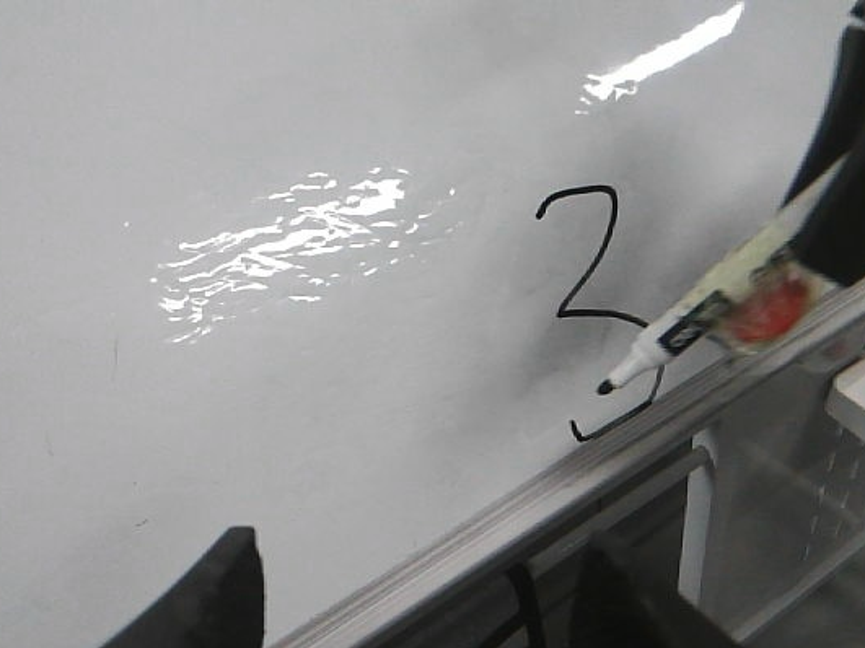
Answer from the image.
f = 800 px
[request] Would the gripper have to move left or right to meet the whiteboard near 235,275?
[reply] Left.
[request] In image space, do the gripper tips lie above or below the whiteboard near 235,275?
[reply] Below.
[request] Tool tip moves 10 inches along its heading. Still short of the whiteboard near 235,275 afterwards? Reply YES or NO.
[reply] NO.
